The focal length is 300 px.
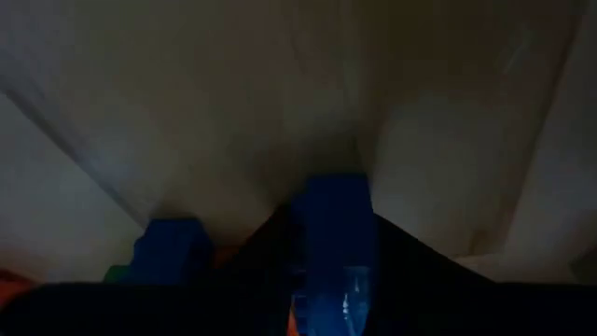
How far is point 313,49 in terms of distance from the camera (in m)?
0.069

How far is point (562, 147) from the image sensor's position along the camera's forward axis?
86mm

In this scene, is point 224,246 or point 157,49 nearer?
point 157,49

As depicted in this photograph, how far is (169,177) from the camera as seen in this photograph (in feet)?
0.323

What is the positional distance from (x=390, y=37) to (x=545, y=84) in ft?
0.136

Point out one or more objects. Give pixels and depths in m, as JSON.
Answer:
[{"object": "small blue brick", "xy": [333, 232], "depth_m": 0.084}]

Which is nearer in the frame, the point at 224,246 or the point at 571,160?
the point at 571,160

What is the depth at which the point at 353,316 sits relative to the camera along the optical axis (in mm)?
87

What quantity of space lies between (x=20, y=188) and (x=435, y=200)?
5.64 inches

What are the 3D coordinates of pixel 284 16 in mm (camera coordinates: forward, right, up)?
(64, -4, 33)

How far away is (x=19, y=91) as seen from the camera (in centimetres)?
7.8

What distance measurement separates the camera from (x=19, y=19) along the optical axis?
66mm

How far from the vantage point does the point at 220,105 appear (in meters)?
0.080

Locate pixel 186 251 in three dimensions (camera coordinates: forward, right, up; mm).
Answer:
(104, -39, -28)

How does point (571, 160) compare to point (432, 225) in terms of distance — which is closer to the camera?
point (571, 160)

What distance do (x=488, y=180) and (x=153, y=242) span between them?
4.53 inches

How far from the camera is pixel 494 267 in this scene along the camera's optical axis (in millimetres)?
132

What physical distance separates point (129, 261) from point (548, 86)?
0.164m
